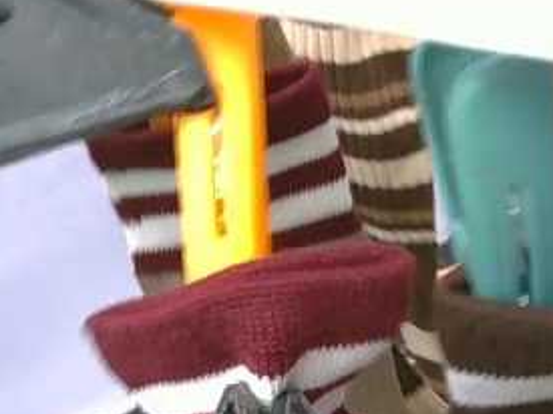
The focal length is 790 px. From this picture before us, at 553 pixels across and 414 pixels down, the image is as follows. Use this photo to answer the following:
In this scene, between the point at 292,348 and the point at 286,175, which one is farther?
the point at 286,175

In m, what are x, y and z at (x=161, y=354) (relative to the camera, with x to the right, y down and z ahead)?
(-0.020, 0.026, 0.136)

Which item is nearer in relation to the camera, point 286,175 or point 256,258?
point 256,258

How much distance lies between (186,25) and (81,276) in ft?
1.883

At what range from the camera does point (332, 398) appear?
14.1 cm

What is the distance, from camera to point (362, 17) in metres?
0.114

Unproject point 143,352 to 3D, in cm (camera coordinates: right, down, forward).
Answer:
(-2.3, 2.6, 13.7)

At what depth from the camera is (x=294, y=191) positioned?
0.569 feet

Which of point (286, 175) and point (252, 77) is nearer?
point (252, 77)

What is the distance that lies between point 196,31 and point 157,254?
6.3 centimetres

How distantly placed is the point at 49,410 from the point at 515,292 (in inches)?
26.53

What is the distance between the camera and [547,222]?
131 millimetres

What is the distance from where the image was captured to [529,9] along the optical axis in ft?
0.325

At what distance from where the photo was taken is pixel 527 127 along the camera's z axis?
4.84 inches

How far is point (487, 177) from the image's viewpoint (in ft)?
0.417

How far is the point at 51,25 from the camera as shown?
13.5 centimetres

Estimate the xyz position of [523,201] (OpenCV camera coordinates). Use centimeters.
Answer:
(4.0, -0.1, 12.9)

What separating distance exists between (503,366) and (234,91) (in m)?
0.068

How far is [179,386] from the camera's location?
139mm

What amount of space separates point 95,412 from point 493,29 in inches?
25.96

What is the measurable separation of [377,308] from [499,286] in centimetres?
2.1
